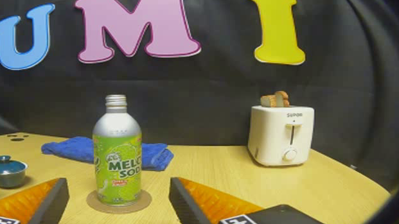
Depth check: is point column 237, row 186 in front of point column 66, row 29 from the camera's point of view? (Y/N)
Y
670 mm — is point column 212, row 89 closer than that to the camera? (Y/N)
Y
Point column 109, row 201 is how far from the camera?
229 mm
